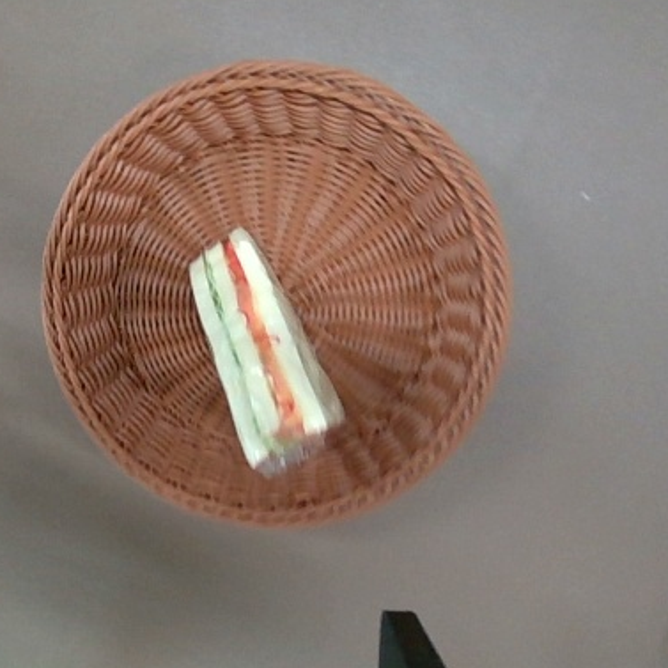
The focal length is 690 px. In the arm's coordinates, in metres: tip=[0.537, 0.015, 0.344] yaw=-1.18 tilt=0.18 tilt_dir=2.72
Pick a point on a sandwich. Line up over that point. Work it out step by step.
Sandwich: at (264, 349)
Spot straight below the gripper: (266, 371)
Offset right in the image ~ -0.002 m
Offset up in the image ~ 0.011 m
Image right, in the arm's axes = (cos(yaw), sin(yaw)) = (cos(-1.18), sin(-1.18)) = (0.381, -0.925)
Image up, in the arm's axes = (-sin(yaw), cos(yaw)) = (0.925, 0.381)
Move = offset right * image right + offset up * image up = -0.002 * (0.381, -0.925) + 0.011 * (0.925, 0.381) = (0.009, 0.006) m
Target = tip + move = (0.537, 0.015) + (0.009, 0.006) = (0.546, 0.021) m
Length of the move = sqrt(0.009**2 + 0.006**2) = 0.011 m
Lined up already (within 0.02 m)? 0.011 < 0.02, so yes
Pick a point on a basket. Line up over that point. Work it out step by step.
Basket: at (108, 215)
Spot straight below the gripper: (266, 371)
Offset right in the image ~ -0.109 m
Offset up in the image ~ 0.086 m
Image right, in the arm's axes = (cos(yaw), sin(yaw)) = (cos(-1.18), sin(-1.18)) = (0.381, -0.925)
Image up, in the arm's axes = (-sin(yaw), cos(yaw)) = (0.925, 0.381)
Move = offset right * image right + offset up * image up = -0.109 * (0.381, -0.925) + 0.086 * (0.925, 0.381) = (0.038, 0.134) m
Target = tip + move = (0.537, 0.015) + (0.038, 0.134) = (0.575, 0.149) m
Length of the move = sqrt(0.038**2 + 0.134**2) = 0.139 m
Lined up already (within 0.02 m)? 0.139 >= 0.02, so no
